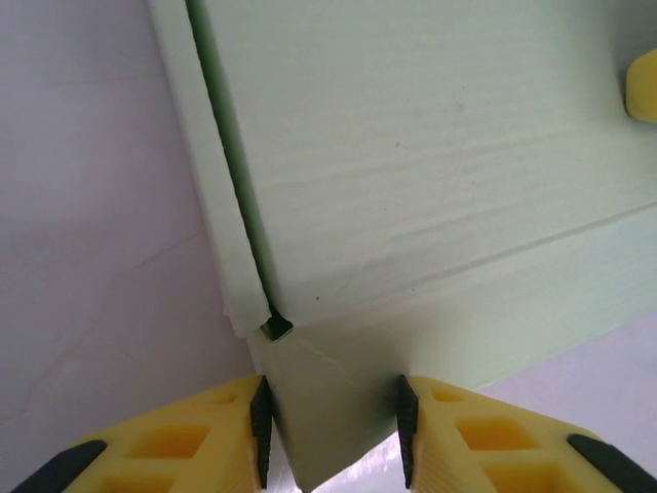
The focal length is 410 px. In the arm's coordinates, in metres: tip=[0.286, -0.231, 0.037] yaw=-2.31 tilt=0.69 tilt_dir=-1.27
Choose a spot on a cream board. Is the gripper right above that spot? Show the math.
Cream board: at (448, 163)
Going straight down, the gripper lands at: (335, 396)
Gap right in the image ≈ 0.023 m
Gap up in the image ≈ 0.053 m
Image right, in the arm's axes = (cos(yaw), sin(yaw)) = (cos(-2.31), sin(-2.31)) = (-0.674, -0.739)
Image up, in the arm's axes = (-sin(yaw), cos(yaw)) = (0.739, -0.674)
Move = gap right * image right + gap up * image up = 0.023 * (-0.674, -0.739) + 0.053 * (0.739, -0.674) = (0.024, -0.053) m
New position = tip + move = (0.286, -0.231) + (0.024, -0.053) = (0.310, -0.284) m
Distance to move = sqrt(0.024^2 + (-0.053)^2) = 0.058 m
Lined up (within 0.02 m)? 0.058 >= 0.02, so no
